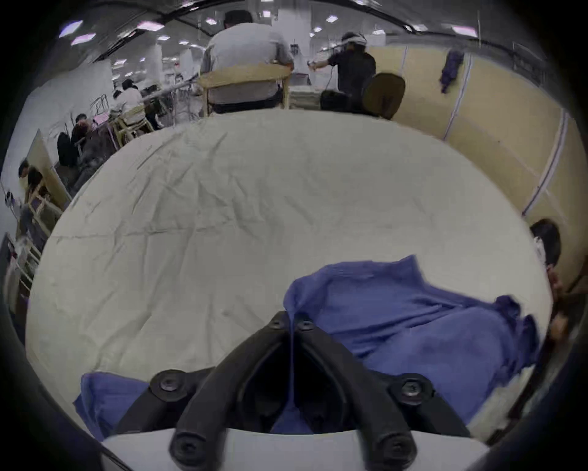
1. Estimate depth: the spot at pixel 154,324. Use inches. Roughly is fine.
Roughly 5in.
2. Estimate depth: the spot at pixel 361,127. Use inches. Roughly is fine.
Roughly 21in.
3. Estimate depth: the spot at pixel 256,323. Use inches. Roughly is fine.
Roughly 6in.
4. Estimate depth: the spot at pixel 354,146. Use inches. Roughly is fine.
Roughly 15in.
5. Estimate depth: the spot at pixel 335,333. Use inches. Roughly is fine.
Roughly 5in.
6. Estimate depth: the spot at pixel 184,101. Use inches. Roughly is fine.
Roughly 40in.
